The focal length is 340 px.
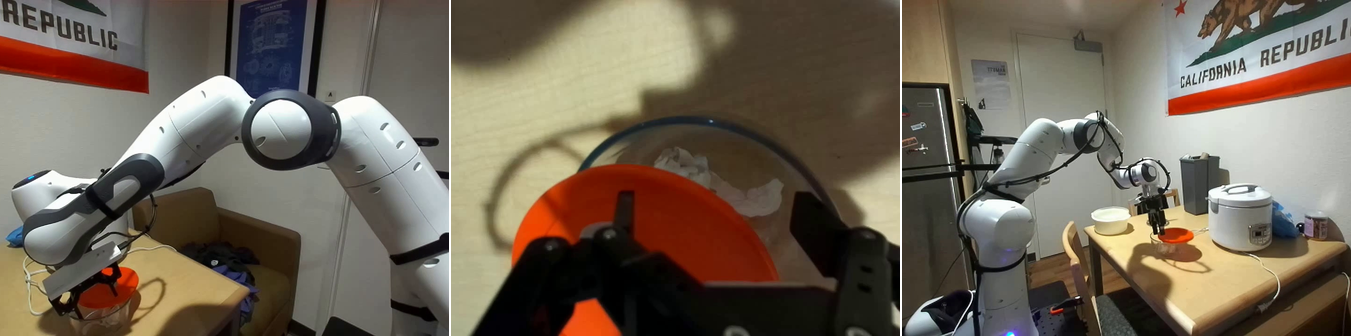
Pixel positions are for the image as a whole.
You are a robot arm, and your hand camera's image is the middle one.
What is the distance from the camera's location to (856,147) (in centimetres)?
21.4

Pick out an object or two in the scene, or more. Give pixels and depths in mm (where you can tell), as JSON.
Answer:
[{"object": "lunchbox", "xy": [683, 120]}, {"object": "napkin", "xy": [758, 199], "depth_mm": 235}, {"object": "orange lid", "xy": [688, 229], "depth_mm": 159}]

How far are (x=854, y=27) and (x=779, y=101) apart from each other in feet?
0.173

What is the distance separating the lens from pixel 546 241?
10.8 centimetres

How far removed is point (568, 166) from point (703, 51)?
0.439 feet

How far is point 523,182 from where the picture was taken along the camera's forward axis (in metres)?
0.284

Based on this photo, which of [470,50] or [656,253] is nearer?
[656,253]

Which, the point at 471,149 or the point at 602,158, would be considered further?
the point at 471,149

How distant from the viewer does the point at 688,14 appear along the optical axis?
21.0cm

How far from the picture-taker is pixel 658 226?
16.1cm

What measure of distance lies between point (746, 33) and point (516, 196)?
0.225m

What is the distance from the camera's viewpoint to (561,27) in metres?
0.232

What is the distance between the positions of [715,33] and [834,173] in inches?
4.45

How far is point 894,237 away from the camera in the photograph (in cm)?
22.6

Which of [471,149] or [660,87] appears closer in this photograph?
[660,87]

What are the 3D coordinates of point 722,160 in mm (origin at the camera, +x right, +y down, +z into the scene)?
(32, -5, 234)

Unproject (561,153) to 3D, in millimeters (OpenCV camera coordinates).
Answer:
(-90, -12, 265)

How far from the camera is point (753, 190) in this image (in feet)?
0.770
